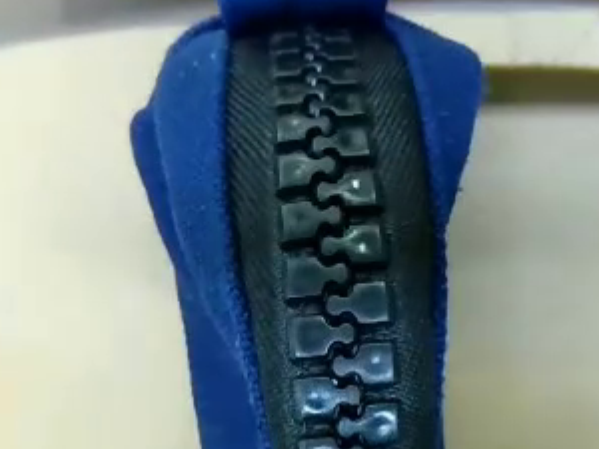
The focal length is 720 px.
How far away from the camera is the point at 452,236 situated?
0.27 metres

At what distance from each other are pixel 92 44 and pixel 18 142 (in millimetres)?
39

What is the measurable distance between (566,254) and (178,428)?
0.15m

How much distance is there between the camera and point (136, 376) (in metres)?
0.21

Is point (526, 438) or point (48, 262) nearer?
point (48, 262)

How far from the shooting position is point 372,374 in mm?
89

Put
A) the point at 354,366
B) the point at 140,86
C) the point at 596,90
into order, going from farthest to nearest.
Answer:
the point at 596,90
the point at 140,86
the point at 354,366

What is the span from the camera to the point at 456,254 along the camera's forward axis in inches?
10.51

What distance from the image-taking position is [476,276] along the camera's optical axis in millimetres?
265

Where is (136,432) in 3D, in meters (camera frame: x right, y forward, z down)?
(-0.050, 0.210, 0.062)

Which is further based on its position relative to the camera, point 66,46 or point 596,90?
point 596,90

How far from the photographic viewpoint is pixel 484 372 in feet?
0.87

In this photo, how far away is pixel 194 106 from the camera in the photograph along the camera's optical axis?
106 mm

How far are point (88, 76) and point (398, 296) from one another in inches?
5.98

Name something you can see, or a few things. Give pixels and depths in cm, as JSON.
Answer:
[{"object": "navy blue pouch", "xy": [308, 236], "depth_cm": 9.1}]

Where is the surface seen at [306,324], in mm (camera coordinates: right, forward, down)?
(1, 91, 12)

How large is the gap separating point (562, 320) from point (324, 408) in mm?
192

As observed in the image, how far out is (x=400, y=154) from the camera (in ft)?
0.32
